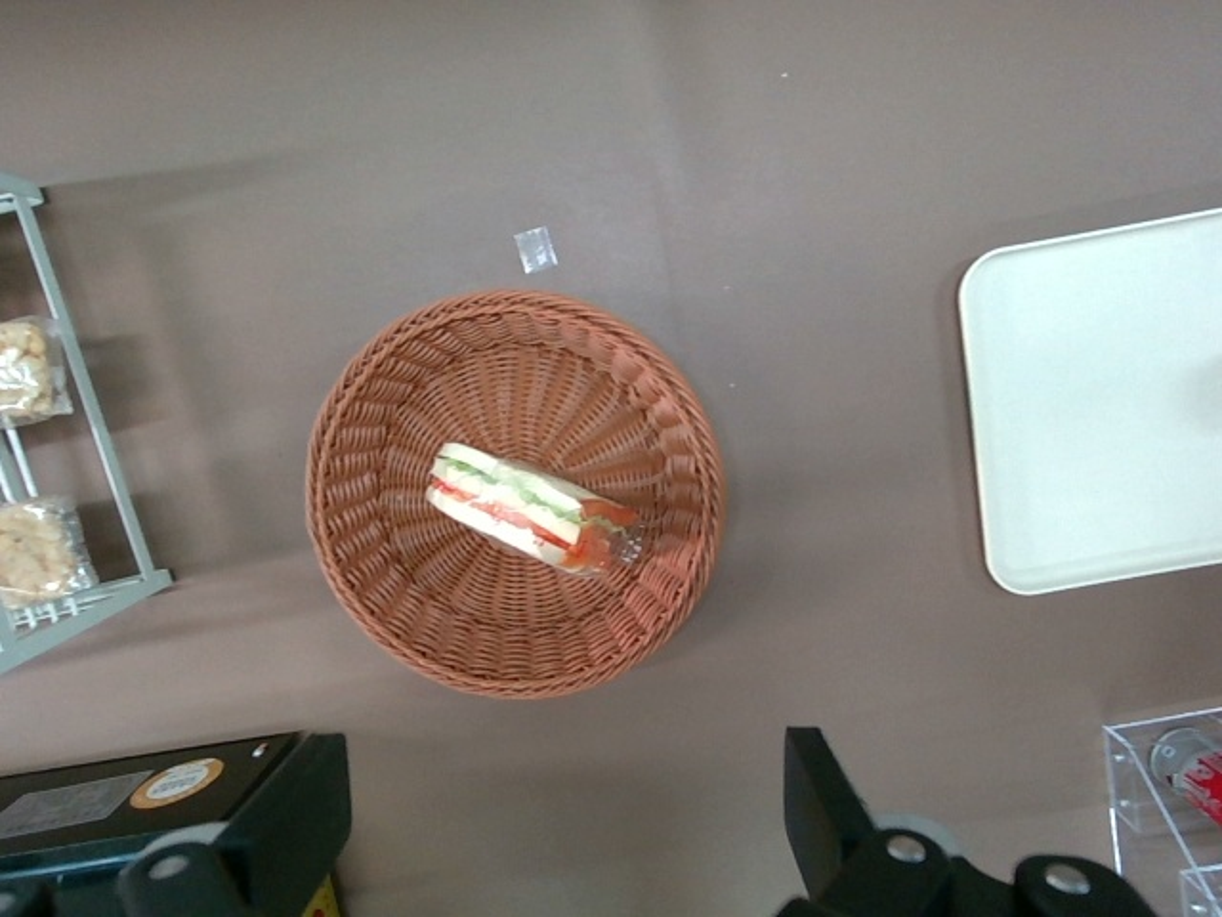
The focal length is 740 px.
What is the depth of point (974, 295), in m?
0.54
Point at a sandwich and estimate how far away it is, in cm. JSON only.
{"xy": [531, 507], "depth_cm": 47.7}
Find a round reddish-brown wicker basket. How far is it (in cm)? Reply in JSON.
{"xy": [382, 564], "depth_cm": 56.5}
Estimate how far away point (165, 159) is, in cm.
54.4
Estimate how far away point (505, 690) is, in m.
0.55
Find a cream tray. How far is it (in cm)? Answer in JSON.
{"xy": [1108, 383], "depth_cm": 55.0}
